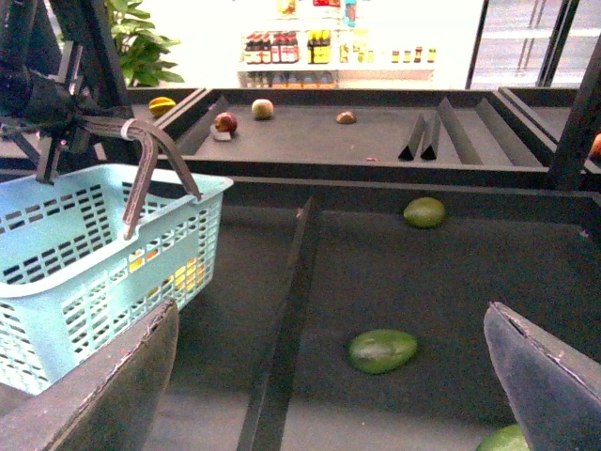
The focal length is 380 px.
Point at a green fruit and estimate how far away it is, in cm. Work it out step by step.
Position in the image: (378, 351)
Edges: (348, 351), (415, 351)
Size in pixels = 415 − 348 = 67 px
True size ≈ 9.6 cm
Distance = focal length × true size ÷ size in pixels = 380 × 9.6 ÷ 67 = 54.4 cm
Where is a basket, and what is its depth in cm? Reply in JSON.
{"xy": [78, 282], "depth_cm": 36.2}
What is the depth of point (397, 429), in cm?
47.2
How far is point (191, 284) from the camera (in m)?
0.59
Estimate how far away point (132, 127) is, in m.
0.40
